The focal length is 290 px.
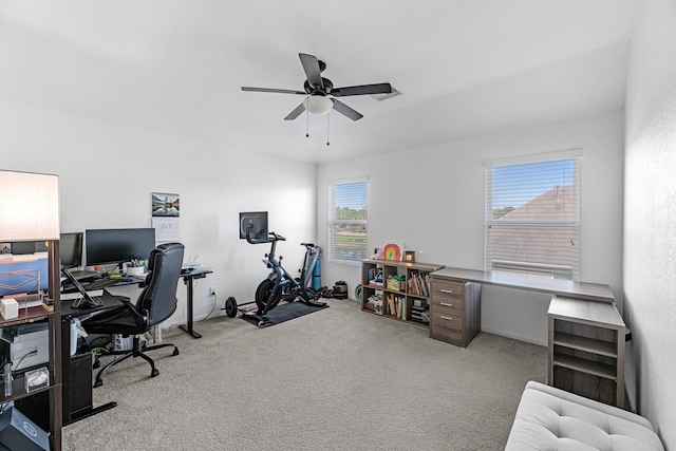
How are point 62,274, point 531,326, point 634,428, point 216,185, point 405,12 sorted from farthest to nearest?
1. point 216,185
2. point 531,326
3. point 62,274
4. point 405,12
5. point 634,428

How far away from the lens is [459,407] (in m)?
2.20

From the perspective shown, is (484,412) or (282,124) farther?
(282,124)

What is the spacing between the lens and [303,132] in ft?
13.4

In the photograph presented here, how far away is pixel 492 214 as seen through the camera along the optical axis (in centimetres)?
368

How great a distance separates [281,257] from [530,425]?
383cm

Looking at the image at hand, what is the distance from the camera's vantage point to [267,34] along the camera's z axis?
2.00 m

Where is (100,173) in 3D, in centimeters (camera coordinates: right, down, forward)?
(-267, -58, 324)

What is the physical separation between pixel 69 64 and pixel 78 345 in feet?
7.44

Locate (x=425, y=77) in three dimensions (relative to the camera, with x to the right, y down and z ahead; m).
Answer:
(0.79, -1.33, 2.60)

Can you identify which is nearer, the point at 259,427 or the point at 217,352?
the point at 259,427

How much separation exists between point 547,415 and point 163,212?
417cm

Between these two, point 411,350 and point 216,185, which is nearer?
point 411,350

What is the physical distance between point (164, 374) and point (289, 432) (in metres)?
1.45

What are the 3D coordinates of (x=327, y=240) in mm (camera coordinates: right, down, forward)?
(-196, 289, 5633)

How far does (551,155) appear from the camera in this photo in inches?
126

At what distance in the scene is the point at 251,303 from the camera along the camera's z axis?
15.3 feet

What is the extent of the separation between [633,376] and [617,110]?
2.43 metres

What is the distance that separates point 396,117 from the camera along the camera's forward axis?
3561mm

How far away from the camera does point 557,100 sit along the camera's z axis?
9.20 ft

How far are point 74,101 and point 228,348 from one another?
2961mm

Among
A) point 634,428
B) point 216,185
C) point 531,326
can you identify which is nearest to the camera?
point 634,428

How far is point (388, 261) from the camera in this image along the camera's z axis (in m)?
4.42
